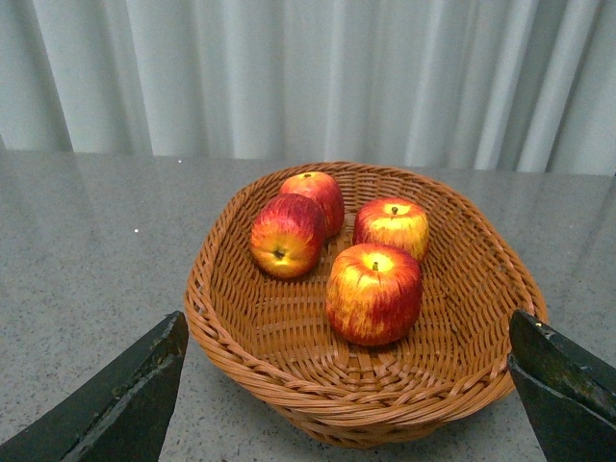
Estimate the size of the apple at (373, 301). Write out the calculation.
Real size ≈ 7.2 cm
Edges: (373, 243), (373, 346)
Apparent size = 346 − 243 = 103 px
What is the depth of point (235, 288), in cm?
30.4
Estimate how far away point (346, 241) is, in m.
0.411
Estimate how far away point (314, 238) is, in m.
0.329
